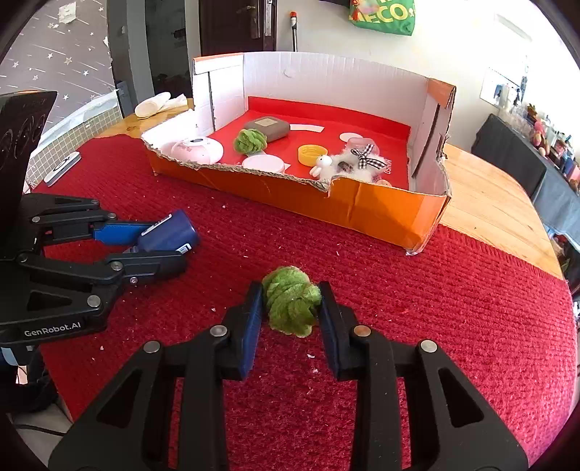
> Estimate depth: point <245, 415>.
7.9 centimeters
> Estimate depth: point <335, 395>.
8.7 centimeters
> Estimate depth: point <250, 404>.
8.4 centimeters
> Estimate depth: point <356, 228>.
15.5 centimeters
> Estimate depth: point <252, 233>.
15.8 centimeters
